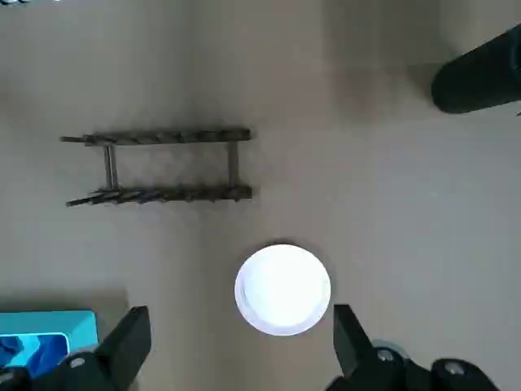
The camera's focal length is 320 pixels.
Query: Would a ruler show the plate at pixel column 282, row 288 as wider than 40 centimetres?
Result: No.
